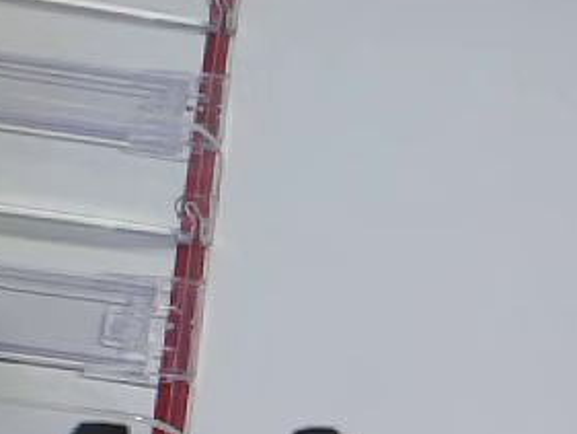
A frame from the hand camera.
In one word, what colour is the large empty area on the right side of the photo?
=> Grey
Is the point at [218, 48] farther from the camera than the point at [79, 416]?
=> Yes.
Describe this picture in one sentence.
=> Clear plastic pieces and thin rails run along a red strip on the left, beside a large plain pale surface, with two dark tips at the bottom edge.
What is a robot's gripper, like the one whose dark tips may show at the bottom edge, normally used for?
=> It is used for grasping and moving objects.
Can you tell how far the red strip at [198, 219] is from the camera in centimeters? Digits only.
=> 36.8
